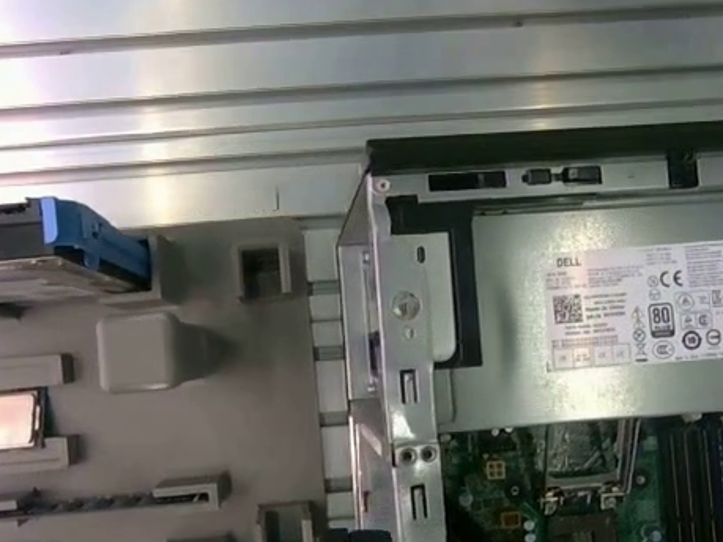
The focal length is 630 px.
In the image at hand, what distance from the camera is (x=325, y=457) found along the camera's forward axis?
365mm

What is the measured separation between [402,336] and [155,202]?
0.741 ft

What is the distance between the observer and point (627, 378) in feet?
0.747

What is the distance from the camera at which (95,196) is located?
37.2 cm

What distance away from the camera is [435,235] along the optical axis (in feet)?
0.703

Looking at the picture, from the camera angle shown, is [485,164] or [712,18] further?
[712,18]

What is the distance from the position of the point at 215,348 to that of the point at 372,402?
0.105 m

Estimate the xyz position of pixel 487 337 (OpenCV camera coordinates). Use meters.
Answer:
(0.044, 0.024, 0.224)

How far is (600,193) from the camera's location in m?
0.225

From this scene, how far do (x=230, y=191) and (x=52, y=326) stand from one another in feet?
0.435

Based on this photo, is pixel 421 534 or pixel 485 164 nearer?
pixel 421 534

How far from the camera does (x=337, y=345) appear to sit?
1.234ft

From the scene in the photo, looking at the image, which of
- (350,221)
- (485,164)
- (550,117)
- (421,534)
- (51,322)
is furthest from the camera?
(550,117)

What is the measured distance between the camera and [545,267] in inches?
9.01

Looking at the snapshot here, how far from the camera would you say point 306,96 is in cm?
39.2

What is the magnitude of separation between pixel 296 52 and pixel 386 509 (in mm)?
285

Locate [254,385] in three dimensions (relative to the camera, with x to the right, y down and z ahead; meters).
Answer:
(-0.063, 0.067, 0.362)

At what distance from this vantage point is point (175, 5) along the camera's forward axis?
0.390 metres

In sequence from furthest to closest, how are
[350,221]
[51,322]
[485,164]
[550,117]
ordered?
[550,117] > [51,322] > [350,221] > [485,164]

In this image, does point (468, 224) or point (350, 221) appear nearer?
point (468, 224)

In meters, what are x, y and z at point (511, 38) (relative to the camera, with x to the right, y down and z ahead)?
(0.093, -0.145, 0.410)

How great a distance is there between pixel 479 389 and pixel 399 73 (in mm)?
243

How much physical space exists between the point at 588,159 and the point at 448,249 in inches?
2.32
